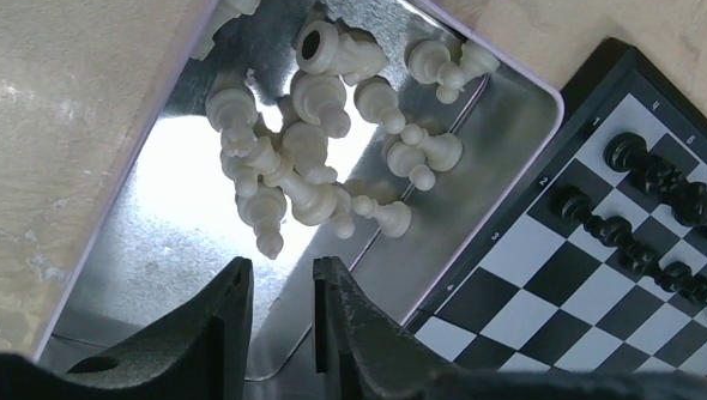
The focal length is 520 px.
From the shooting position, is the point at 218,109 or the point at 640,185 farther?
the point at 640,185

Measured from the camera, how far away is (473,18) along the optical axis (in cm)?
19.6

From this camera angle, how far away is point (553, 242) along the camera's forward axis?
0.25 meters

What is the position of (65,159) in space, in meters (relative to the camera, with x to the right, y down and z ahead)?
(-0.104, -0.014, 0.177)

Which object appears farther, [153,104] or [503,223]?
[503,223]

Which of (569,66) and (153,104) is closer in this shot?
(153,104)

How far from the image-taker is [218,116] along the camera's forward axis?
17.4 cm

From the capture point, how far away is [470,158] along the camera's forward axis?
20.0cm

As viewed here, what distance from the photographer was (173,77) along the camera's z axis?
0.558ft

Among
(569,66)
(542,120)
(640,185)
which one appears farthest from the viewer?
(640,185)

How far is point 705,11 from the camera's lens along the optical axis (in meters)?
0.23

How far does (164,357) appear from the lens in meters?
0.07

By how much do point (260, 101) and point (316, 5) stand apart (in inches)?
1.54

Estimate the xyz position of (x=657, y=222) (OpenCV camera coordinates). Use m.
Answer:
(0.147, 0.010, 0.260)

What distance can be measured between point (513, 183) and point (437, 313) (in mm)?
96

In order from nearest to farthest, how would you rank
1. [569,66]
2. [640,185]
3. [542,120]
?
[542,120]
[569,66]
[640,185]

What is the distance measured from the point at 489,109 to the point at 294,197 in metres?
0.08

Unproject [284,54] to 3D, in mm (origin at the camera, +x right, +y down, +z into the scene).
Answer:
(-24, -51, 179)

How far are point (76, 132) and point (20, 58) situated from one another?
0.03m

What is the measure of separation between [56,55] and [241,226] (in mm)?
92

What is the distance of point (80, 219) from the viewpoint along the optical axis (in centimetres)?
19.0

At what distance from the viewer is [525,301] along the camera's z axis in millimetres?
262

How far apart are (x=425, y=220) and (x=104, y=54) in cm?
13.2
